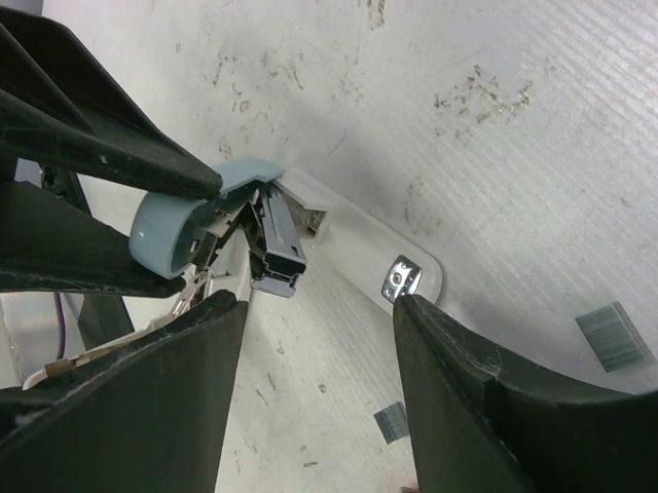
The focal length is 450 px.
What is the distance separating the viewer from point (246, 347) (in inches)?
11.32

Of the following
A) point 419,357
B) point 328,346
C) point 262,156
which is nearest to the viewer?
point 419,357

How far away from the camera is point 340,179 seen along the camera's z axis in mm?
218

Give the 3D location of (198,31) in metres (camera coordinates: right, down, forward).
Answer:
(-0.089, -0.147, 0.303)

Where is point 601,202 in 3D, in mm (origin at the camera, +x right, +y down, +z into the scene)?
(86, -14, 139)

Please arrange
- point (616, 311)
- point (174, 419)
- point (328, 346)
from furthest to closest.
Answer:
point (328, 346), point (616, 311), point (174, 419)

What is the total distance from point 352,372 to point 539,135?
5.37 inches

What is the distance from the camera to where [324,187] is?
22.6 centimetres

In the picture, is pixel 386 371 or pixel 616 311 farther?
pixel 386 371

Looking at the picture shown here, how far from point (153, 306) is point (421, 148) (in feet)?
0.953

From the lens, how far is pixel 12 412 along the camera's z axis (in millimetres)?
43

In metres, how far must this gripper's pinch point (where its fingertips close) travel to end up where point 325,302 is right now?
0.083

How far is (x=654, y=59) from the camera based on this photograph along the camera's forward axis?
0.128m

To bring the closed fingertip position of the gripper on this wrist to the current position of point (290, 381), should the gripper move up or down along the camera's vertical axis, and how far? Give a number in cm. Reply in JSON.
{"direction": "down", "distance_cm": 6.0}

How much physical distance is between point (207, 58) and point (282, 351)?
0.655 feet

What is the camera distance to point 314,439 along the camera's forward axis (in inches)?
9.67

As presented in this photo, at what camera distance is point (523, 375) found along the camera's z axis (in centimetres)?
7.7

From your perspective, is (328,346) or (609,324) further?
(328,346)

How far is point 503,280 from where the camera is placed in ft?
0.537

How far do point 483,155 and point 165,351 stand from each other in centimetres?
13.1

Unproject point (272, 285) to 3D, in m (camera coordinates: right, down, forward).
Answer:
(-0.018, 0.012, 0.144)

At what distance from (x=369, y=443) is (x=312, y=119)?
164mm

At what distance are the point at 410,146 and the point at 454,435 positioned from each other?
13.0 centimetres

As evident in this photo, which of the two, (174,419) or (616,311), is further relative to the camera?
(616,311)

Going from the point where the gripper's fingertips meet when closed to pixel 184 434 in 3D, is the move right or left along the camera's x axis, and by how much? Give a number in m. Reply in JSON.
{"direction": "left", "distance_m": 0.025}

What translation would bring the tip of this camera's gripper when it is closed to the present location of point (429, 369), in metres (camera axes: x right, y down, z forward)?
(0.027, 0.010, -0.047)

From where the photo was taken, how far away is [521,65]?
0.504 feet
